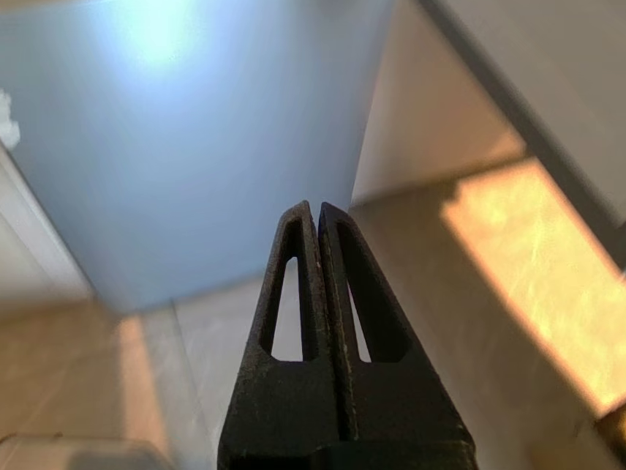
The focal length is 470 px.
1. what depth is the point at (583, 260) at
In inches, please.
52.3 in
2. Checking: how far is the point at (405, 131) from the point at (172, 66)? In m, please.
0.609 m
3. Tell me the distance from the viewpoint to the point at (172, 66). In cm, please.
66.5 cm
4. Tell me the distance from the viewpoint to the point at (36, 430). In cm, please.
97.8 cm
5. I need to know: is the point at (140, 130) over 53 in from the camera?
No
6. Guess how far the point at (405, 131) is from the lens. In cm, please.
111.4 cm
